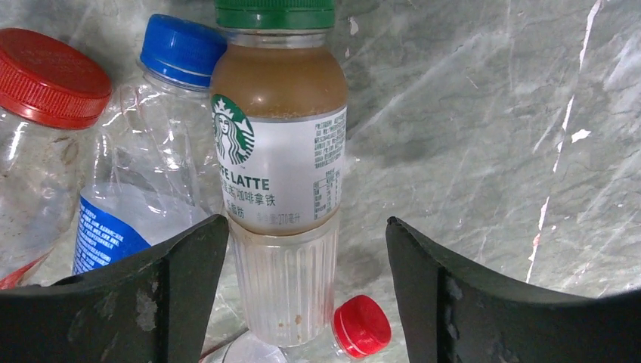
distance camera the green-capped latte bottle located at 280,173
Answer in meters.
Roughly 0.112 meters from the viewpoint.

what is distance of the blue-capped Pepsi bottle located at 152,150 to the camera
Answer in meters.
Depth: 0.167 meters.

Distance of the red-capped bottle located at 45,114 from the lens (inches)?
The red-capped bottle located at 45,114 sits about 4.7 inches away.

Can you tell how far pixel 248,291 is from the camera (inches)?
Approximately 5.8 inches.

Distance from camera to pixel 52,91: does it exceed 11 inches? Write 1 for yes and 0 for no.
0

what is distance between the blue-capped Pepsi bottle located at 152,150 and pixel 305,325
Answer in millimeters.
Estimated: 116 millimeters.

